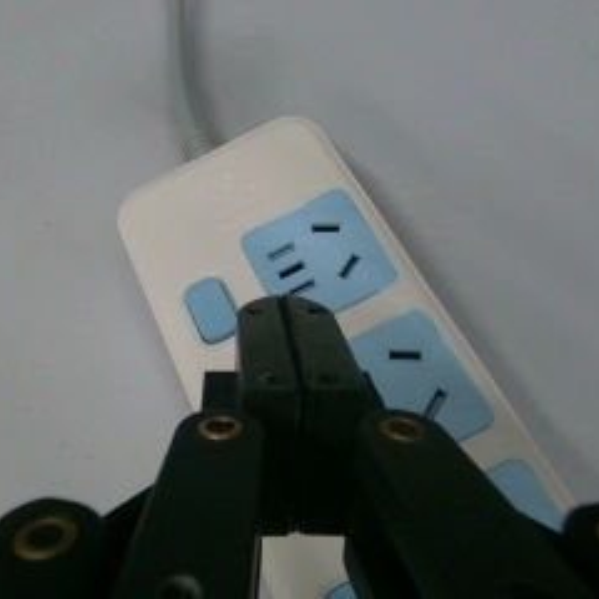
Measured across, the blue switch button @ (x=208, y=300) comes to 0.012 m.
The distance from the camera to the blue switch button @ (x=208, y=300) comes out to 0.152 m.
